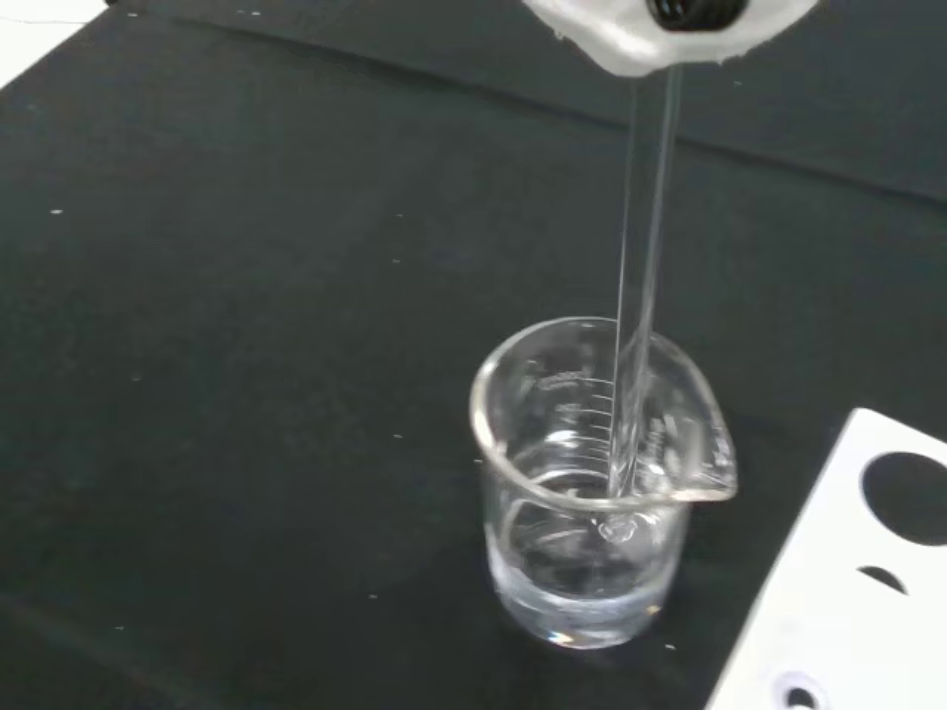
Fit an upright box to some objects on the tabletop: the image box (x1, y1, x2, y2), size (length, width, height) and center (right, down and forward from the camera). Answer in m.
- clear glass beaker: [471, 318, 735, 648]; [0.066, 0.064, 0.098]; [0.035, 0.046, 0.291] m

